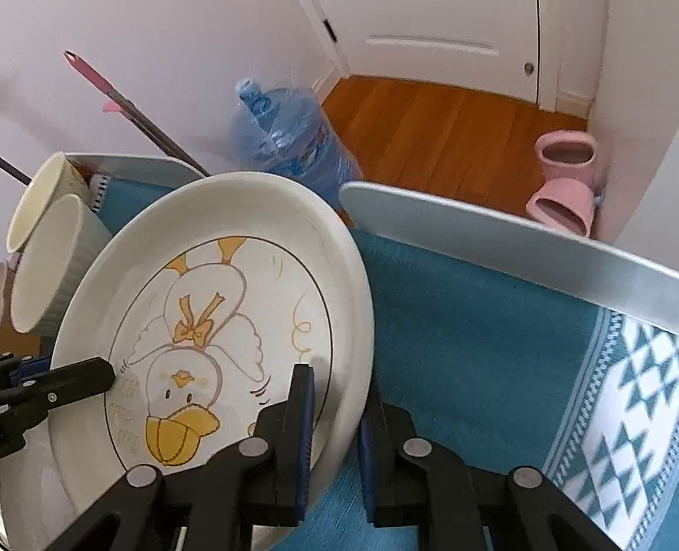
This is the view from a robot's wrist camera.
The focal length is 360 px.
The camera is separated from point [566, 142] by 41.6 cm.
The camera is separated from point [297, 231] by 14.4 cm.
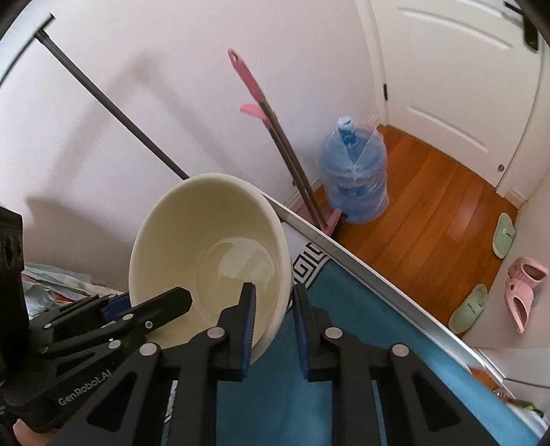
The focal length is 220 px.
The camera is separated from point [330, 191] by 77.8 cm.
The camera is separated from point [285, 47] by 51.9 cm.
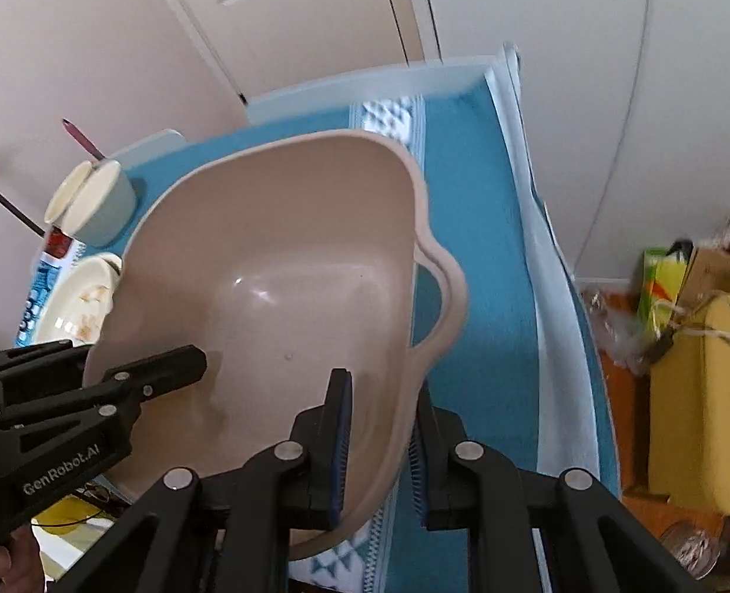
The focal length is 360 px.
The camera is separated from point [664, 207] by 50.6 cm.
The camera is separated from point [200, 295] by 18.6 cm.
